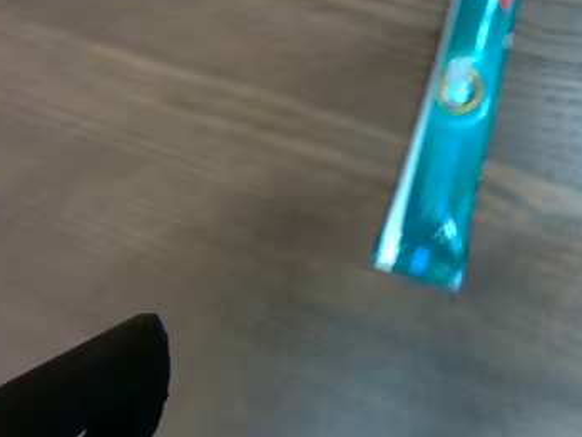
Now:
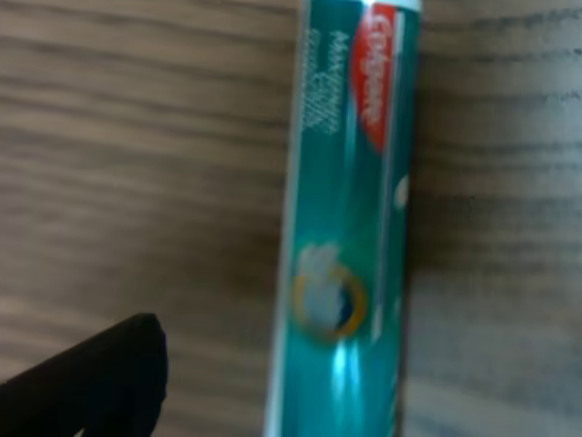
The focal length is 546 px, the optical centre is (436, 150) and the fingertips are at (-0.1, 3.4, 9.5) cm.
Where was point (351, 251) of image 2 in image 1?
[480, 61]
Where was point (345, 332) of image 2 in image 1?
[468, 108]
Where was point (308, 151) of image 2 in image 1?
[464, 3]
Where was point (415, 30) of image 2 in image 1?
out of view
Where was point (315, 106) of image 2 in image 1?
out of view
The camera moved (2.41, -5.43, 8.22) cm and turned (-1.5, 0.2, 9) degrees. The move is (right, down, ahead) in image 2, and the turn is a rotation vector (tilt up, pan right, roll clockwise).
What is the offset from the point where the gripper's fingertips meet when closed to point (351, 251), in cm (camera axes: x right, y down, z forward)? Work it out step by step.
Match in image 1: (480, 61)
Lens distortion: small
Corrected for the turn = (480, 61) rotated by (1.5, -0.2, -9) degrees = (463, 41)
Shift in y = 41 - 251 = -210 px
Pixels from centre = 41 - 150 = -109 px
Depth = (focal length * move down - pixels from centre * move ahead) / shift = (546 * (-5.43) - (-109) * 8.22) / (-210) = (-2964.78 - (-895.98)) / (-210) = -2068.8 / (-210) = 9.9 cm
Right of the camera = (x - centre x) * depth / focal length = (351 - 436) * 9.9 / 546 = -1.5 cm
Down from the camera = (y - centre y) * depth / focal length = (251 - 150) * 9.9 / 546 = 1.8 cm
From the fingertips = (right, down, depth) - fingertips = (-1.5, 1.8, 9.9) - (-0.1, 3.4, 9.5) = (-1.4, -1.6, 0.4) cm
Between the fingers? maybe
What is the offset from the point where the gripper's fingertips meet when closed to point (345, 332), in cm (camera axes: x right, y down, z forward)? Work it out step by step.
Match in image 1: (468, 108)
Lens distortion: small
Corrected for the turn = (468, 108) rotated by (1.5, -0.2, -9) degrees = (458, 89)
Shift in y = 89 - 332 = -243 px
Pixels from centre = 89 - 150 = -61 px
Depth = (focal length * move down - pixels from centre * move ahead) / shift = (546 * (-5.43) - (-61) * 8.22) / (-243) = (-2964.78 - (-501.42)) / (-243) = -2463.36 / (-243) = 10.1 cm
Right of the camera = (x - centre x) * depth / focal length = (345 - 436) * 10.1 / 546 = -1.7 cm
Down from the camera = (y - centre y) * depth / focal length = (332 - 150) * 10.1 / 546 = 3.4 cm
From the fingertips = (right, down, depth) - fingertips = (-1.7, 3.4, 10.1) - (-0.1, 3.4, 9.5) = (-1.6, 0.0, 0.6) cm
Between the fingers? maybe
